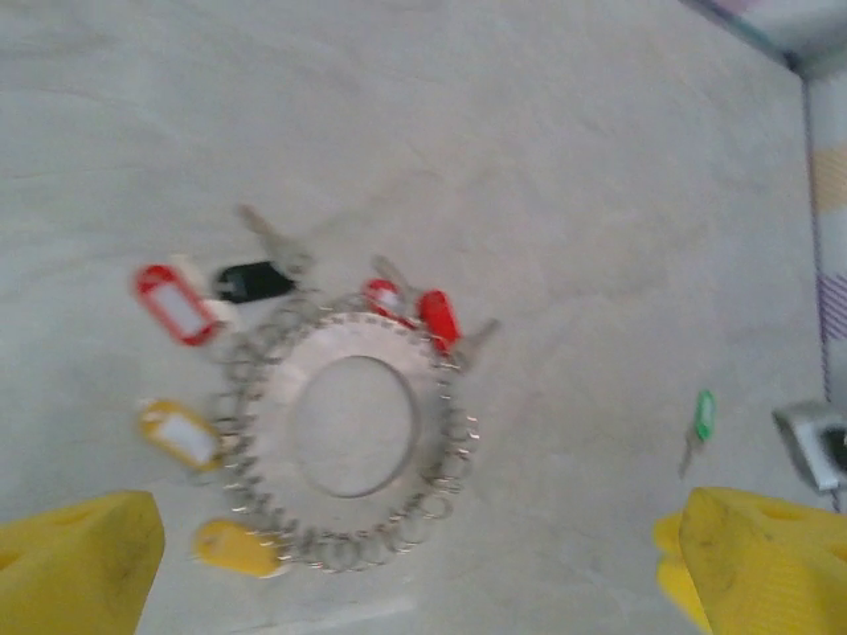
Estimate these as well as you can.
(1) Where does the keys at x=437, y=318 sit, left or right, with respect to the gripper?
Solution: Right
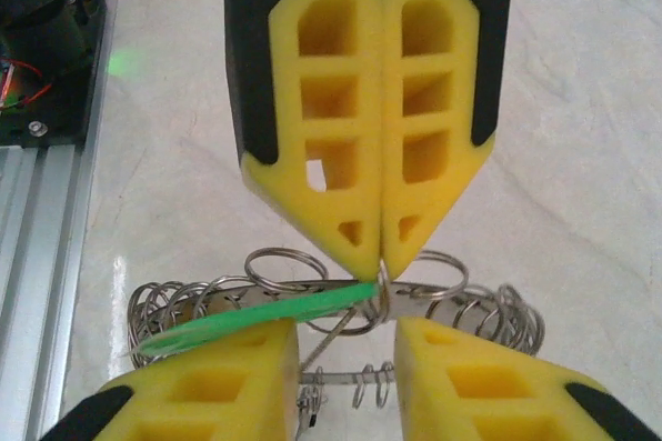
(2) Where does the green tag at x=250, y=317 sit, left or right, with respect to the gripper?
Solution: Left
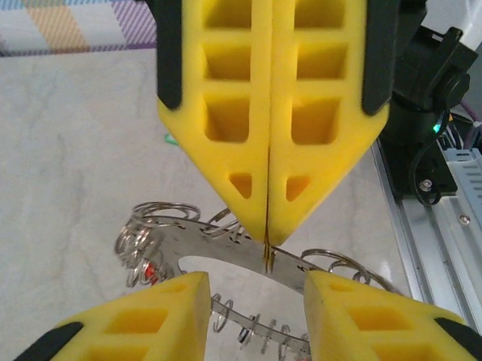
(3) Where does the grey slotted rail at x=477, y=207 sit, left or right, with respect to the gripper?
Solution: Right
